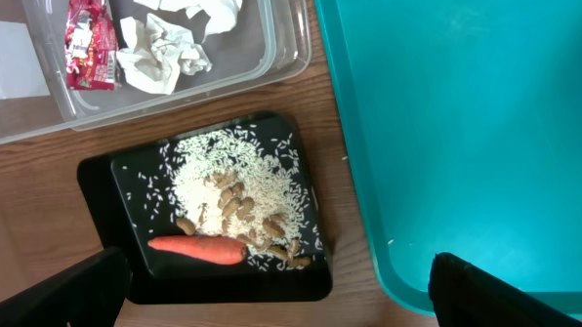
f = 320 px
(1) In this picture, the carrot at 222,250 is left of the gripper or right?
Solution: left
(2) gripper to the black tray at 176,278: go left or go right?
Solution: left
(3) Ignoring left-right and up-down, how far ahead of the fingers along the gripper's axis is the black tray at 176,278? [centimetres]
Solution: 22.0 centimetres
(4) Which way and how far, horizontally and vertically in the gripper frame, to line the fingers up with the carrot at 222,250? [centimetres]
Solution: left by 6.3 centimetres, then down by 17.6 centimetres
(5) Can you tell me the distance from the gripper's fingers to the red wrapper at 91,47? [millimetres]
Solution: 338 millimetres
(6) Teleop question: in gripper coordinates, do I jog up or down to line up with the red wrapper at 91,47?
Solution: up
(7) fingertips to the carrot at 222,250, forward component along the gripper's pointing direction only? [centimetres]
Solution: 19.2 centimetres
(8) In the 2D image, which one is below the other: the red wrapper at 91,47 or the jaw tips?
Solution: the jaw tips
